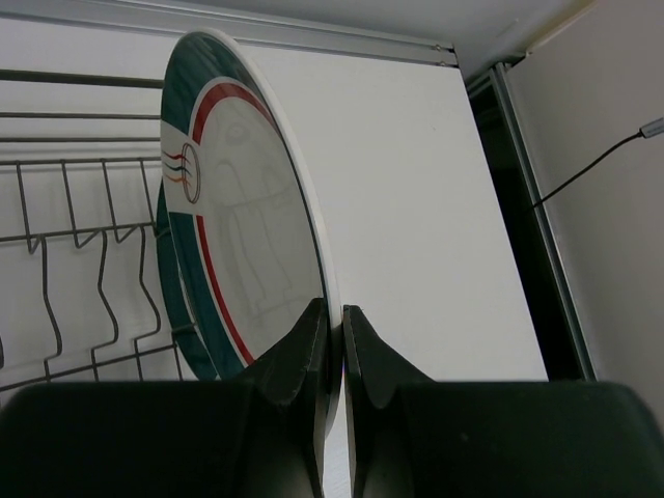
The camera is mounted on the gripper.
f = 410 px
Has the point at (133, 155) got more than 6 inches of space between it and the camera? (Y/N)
Y
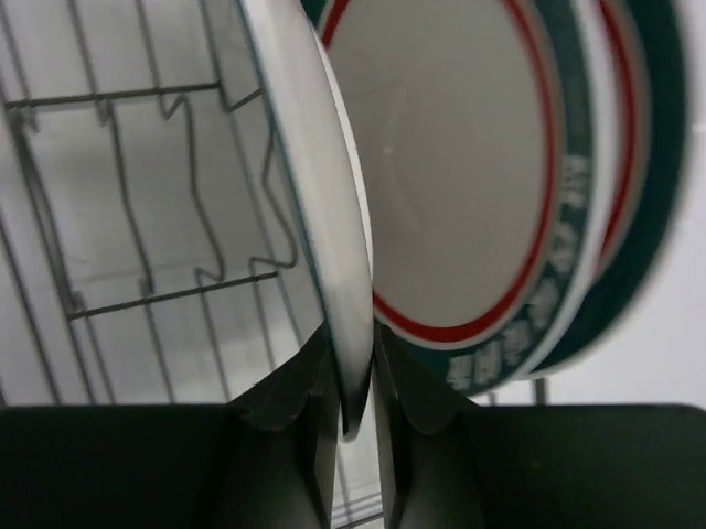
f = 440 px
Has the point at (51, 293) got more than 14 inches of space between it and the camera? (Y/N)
N
